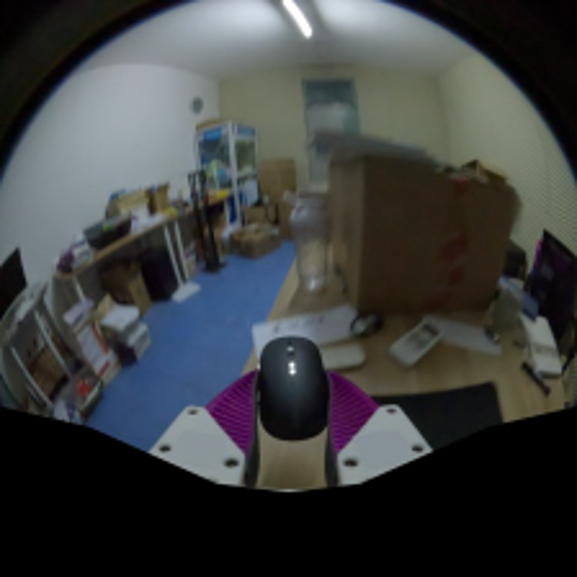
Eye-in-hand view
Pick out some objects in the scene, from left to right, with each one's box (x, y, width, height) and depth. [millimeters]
1. large cardboard box: [100, 263, 52, 51]; 1567 mm
2. large cardboard box: [106, 188, 43, 28]; 1724 mm
3. large cardboard box: [147, 183, 23, 31]; 1972 mm
4. large cardboard box: [229, 224, 52, 34]; 2536 mm
5. white paper sheet: [252, 304, 103, 54]; 439 mm
6. large cardboard box: [258, 160, 38, 43]; 2929 mm
7. clear plastic jar: [291, 191, 39, 100]; 471 mm
8. large cardboard box: [330, 155, 188, 159]; 357 mm
9. white calculator: [389, 319, 51, 47]; 359 mm
10. white paper sheet: [425, 317, 77, 38]; 358 mm

